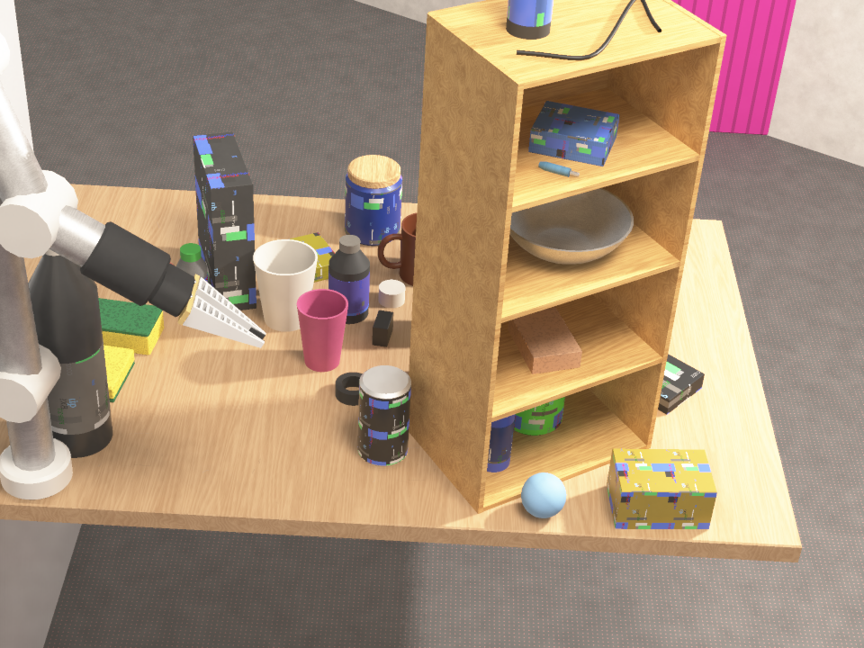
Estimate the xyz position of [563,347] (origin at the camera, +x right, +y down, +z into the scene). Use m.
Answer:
(0.165, 0.030, 1.820)

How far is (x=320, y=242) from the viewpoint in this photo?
7.428 feet

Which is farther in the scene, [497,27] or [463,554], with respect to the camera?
[463,554]

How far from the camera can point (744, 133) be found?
14.173 ft

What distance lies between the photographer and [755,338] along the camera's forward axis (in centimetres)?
350.4

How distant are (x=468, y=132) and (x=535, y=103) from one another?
0.636ft

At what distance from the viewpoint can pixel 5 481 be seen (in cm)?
180.8

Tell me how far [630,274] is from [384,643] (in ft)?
3.914

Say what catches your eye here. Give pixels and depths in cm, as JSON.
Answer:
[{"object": "bottle", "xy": [351, 277], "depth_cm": 209.3}, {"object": "ball", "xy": [544, 495], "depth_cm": 180.0}]

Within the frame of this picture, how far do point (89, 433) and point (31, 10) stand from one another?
127.34 inches

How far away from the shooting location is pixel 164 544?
286.1 centimetres

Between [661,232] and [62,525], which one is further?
[62,525]

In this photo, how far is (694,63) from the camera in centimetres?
164.5

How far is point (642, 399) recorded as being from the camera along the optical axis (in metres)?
1.925

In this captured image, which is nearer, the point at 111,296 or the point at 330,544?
the point at 111,296

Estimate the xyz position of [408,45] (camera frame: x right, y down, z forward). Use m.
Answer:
(-0.077, -0.895, 4.686)

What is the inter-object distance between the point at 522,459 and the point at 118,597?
114.7 cm

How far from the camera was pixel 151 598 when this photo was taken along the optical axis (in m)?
2.747
